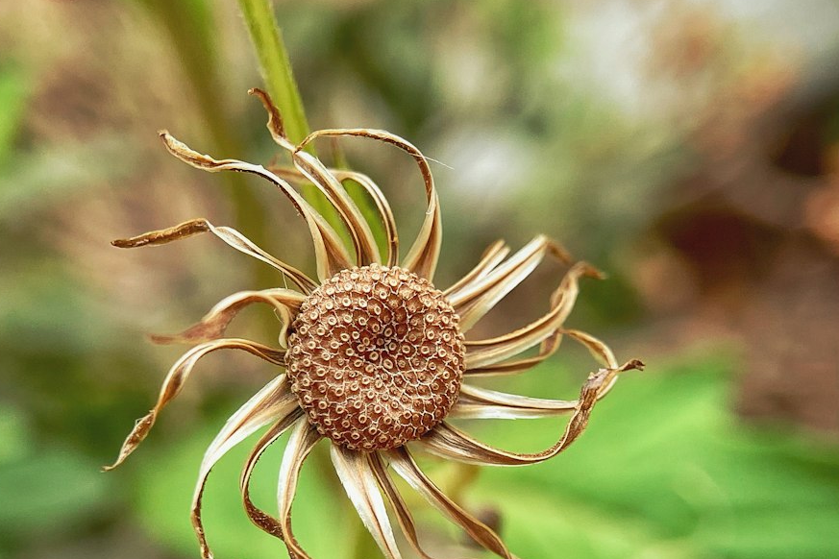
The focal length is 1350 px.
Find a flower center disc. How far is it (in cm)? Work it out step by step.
Location: (376, 357)
Edge pixels: (358, 449), (391, 267)
Span in the image = √((391 − 358)² + (449 − 267)²) = 185 px
Real span ≈ 1.1 cm
Distance = focal length × real span ÷ span in the image = 1350 × 1.1 ÷ 185 = 8.0 cm
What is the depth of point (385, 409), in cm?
7.8
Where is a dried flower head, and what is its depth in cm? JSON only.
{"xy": [376, 361], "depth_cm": 7.4}
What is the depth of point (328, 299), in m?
0.080
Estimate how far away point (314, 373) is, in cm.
7.9
